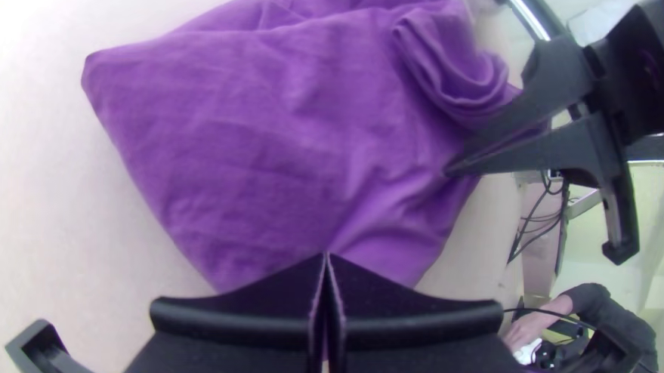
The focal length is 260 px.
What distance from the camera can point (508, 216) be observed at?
348mm

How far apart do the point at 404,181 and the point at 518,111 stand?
66 millimetres

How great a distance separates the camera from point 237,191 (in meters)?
0.089

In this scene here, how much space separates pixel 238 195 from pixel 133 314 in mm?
88

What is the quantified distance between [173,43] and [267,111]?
0.051 meters

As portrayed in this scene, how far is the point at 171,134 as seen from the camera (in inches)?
3.12

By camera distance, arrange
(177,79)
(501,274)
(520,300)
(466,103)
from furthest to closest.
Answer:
(520,300) → (501,274) → (466,103) → (177,79)

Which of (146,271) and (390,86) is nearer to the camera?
(146,271)

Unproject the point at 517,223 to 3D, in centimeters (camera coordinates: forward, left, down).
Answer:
(38.9, -34.4, 6.6)

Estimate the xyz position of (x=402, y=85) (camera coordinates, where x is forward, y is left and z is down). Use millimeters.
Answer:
(129, -38, -54)

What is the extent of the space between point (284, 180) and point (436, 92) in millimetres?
98

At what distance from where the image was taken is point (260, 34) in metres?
0.101

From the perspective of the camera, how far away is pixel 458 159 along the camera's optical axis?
116 mm

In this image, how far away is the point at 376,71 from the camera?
122 millimetres

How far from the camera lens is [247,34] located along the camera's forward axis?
0.098 meters

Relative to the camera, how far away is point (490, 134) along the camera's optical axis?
10.0cm

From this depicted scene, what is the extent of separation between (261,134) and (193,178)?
1.20 inches

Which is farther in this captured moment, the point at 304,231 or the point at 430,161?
the point at 430,161

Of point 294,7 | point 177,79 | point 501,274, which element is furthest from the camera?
point 501,274

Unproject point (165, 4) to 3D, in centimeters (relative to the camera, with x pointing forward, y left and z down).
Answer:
(9.4, 9.0, -10.1)

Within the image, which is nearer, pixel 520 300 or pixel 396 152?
pixel 396 152

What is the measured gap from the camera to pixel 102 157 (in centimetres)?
8.4
